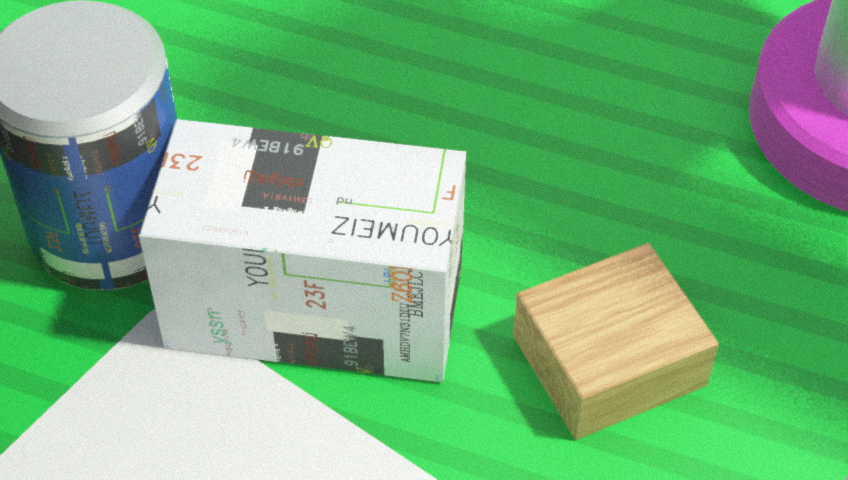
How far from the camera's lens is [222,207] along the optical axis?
0.622m

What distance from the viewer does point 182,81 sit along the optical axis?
0.773 m

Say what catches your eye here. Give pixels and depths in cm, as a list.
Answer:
- box [306, 249]: 61.0 cm
- can [84, 136]: 61.3 cm

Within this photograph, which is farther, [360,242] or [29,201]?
[29,201]

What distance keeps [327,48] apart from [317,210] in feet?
0.608

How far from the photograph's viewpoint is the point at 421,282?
2.010 ft

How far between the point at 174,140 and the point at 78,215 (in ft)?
0.167

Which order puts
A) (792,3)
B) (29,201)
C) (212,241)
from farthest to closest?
(792,3), (29,201), (212,241)

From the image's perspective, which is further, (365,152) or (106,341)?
(106,341)

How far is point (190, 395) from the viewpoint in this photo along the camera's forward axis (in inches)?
26.13

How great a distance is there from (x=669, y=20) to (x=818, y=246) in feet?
0.498

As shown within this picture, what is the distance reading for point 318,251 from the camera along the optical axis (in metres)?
0.610

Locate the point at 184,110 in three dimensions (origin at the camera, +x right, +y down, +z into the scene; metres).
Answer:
(-0.115, -0.062, 0.762)

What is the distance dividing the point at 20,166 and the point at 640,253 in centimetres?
25.7

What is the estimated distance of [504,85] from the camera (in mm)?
773

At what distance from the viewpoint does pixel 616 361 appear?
0.637 meters

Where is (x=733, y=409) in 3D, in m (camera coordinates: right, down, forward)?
(0.129, 0.070, 0.662)

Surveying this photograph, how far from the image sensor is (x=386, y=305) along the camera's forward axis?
24.73 inches
